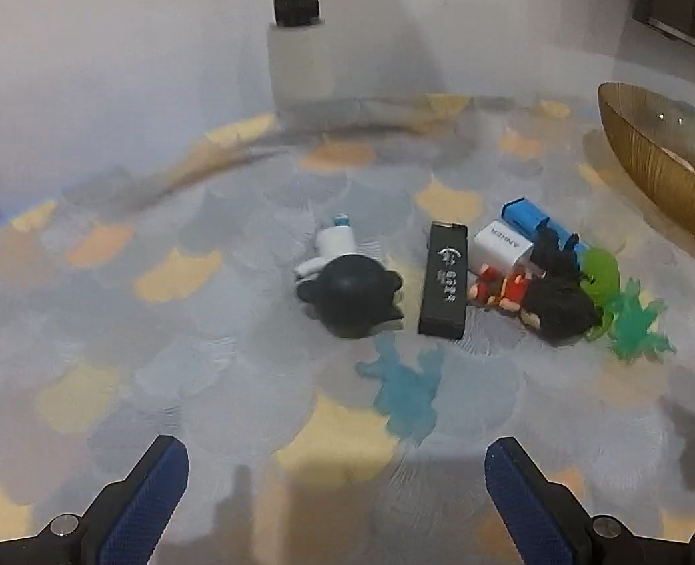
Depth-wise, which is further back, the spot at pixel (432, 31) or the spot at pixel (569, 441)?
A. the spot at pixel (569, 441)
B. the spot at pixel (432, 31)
B

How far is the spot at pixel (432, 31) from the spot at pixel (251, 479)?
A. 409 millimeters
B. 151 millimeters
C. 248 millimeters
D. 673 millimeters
A

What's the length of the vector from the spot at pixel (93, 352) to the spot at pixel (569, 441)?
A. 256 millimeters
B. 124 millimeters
A

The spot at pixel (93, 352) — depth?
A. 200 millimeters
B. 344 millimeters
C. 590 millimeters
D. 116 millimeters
A

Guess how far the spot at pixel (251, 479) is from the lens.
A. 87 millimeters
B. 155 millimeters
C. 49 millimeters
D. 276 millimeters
B

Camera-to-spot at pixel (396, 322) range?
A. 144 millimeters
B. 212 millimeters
B

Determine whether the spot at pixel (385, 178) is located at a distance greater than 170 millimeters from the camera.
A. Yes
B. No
A

